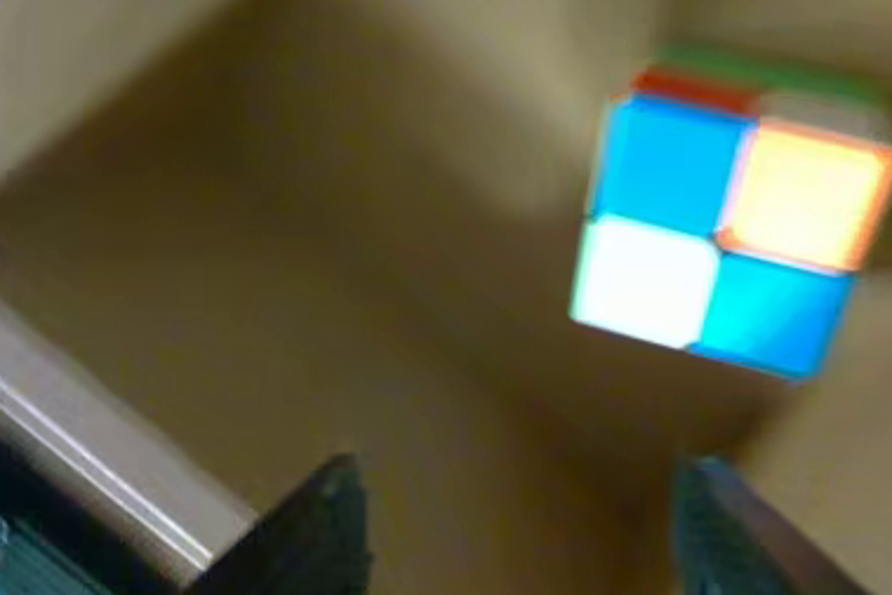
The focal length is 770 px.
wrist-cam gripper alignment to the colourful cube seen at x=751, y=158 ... Right: 4 cm, then up: 2 cm.
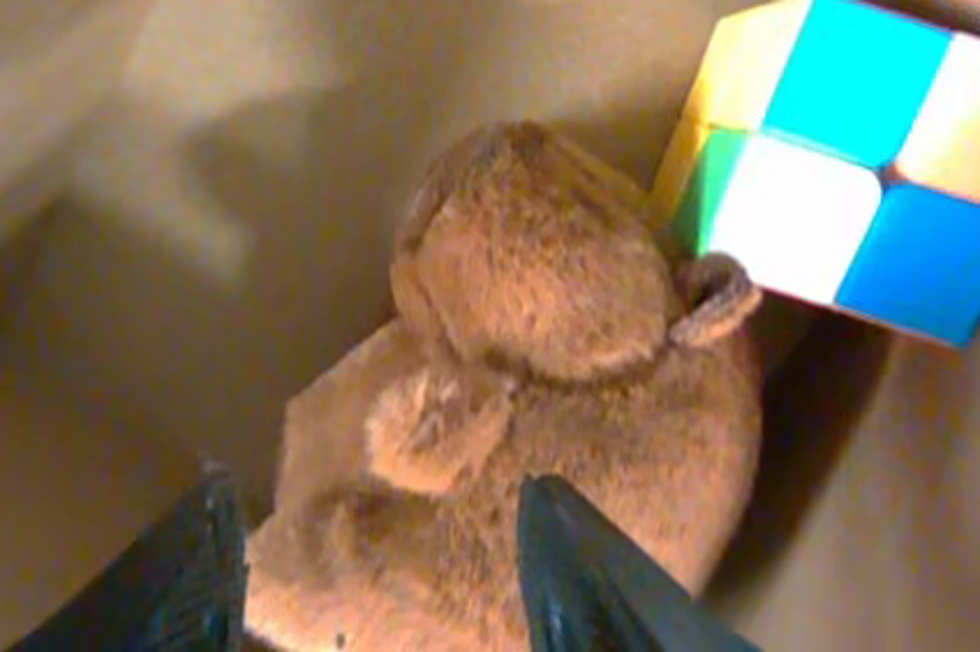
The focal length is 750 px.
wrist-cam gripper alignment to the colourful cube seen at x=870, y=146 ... Right: 8 cm, then up: 3 cm.
